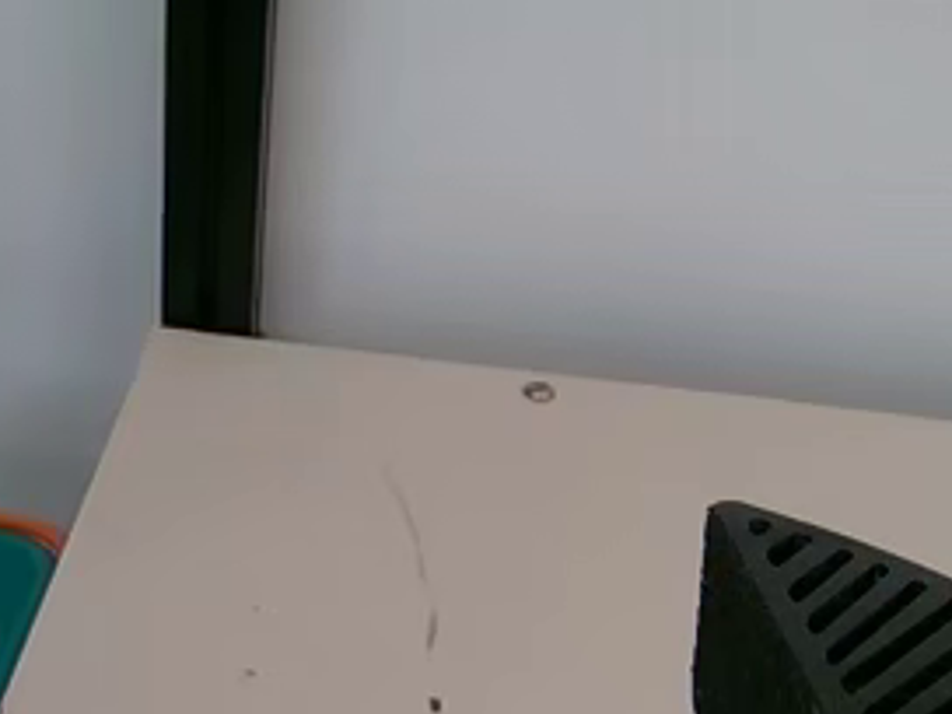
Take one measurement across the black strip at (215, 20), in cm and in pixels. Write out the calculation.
Actual size ≈ 3.7 cm
Edges: (169, 18), (271, 23)
Size in the image = √((271 − 169)² + (23 − 18)²) = 102 px
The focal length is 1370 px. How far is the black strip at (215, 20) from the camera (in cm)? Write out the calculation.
Depth = focal length × actual size ÷ size in the image = 1370 × 3.7 ÷ 102 = 49.7 cm
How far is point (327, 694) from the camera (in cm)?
41.5
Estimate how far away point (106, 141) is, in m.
0.573
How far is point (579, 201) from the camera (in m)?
0.594
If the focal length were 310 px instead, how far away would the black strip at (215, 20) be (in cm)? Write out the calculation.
Depth = focal length × actual size ÷ size in the image = 310 × 3.7 ÷ 102 = 11.2 cm
